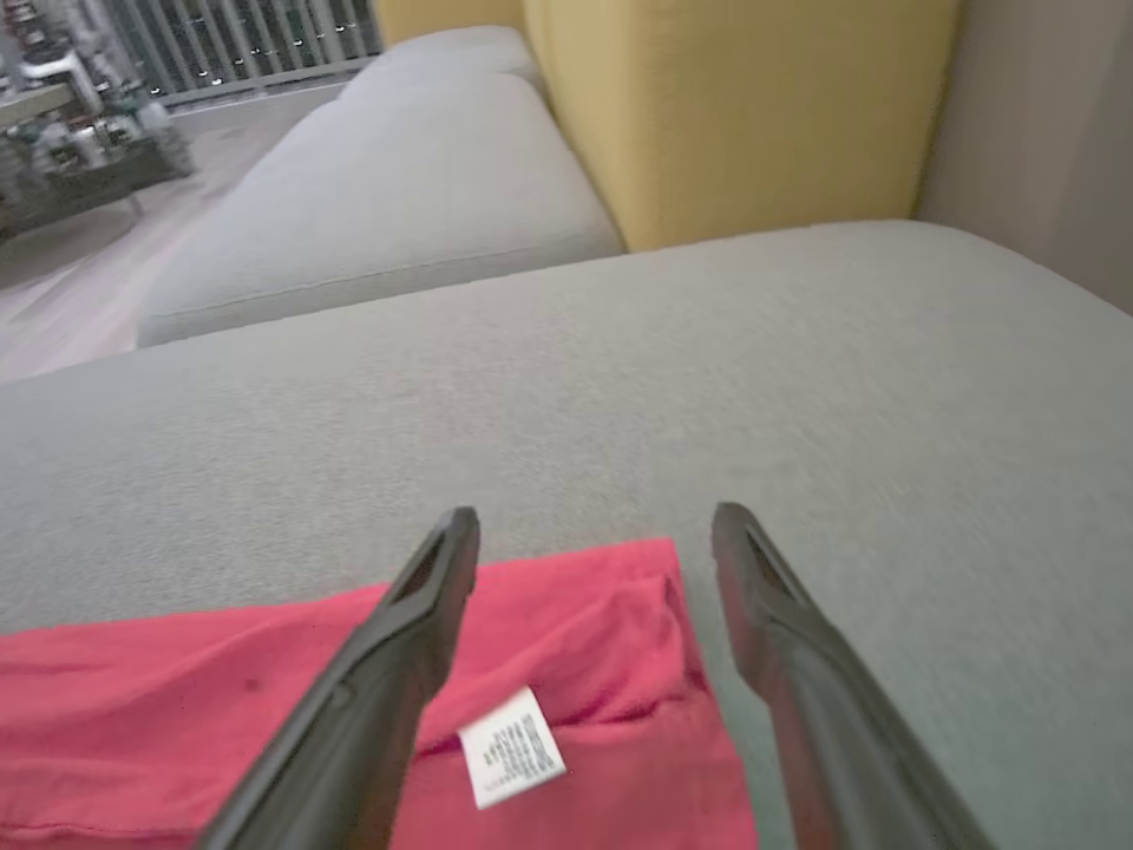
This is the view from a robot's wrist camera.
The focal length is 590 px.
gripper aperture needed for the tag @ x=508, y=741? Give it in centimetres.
2.6 cm
